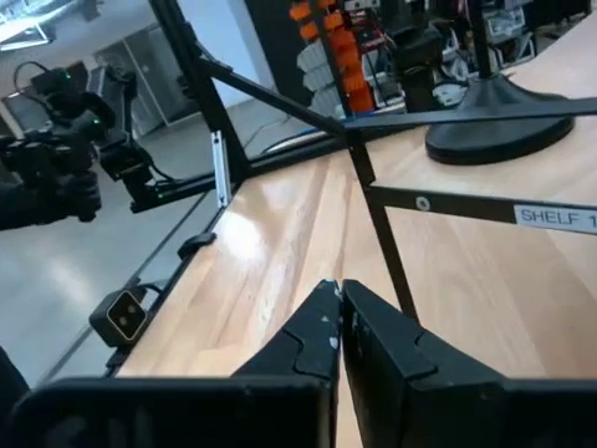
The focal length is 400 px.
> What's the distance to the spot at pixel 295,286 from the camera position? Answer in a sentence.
Looking through the camera, the spot at pixel 295,286 is about 420 mm away.
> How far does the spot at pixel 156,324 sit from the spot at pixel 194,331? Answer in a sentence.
Between the spot at pixel 194,331 and the spot at pixel 156,324, the distance is 69 mm.
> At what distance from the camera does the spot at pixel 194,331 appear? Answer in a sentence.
Relative to the camera, the spot at pixel 194,331 sits at a depth of 417 mm.
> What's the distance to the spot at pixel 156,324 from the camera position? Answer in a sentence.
The distance from the camera to the spot at pixel 156,324 is 459 mm.
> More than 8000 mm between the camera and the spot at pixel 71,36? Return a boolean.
false
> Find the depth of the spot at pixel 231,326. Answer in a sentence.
The camera is separated from the spot at pixel 231,326 by 400 mm.
